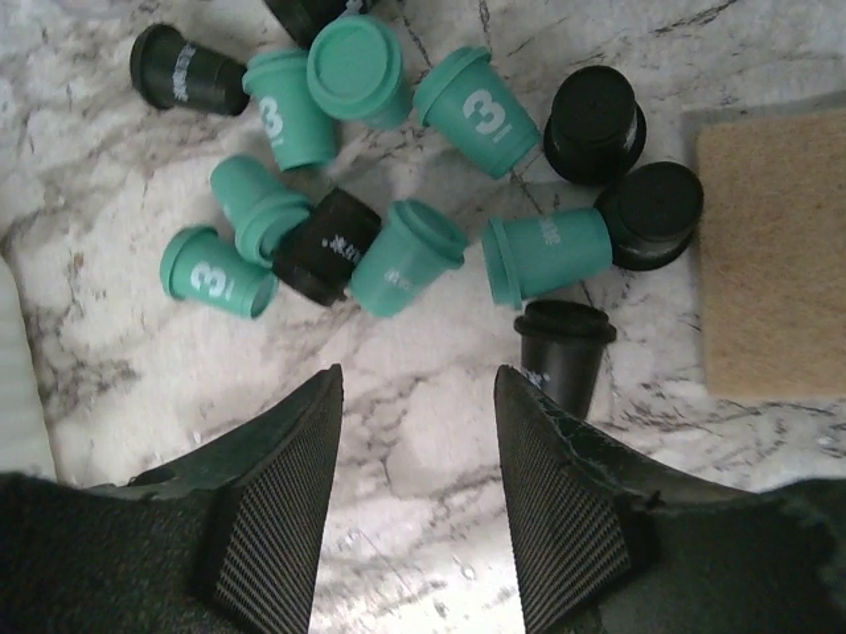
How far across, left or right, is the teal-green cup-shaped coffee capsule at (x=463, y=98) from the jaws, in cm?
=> right: 1.9 cm
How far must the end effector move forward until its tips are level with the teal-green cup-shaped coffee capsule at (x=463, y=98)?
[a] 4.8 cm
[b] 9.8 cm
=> b
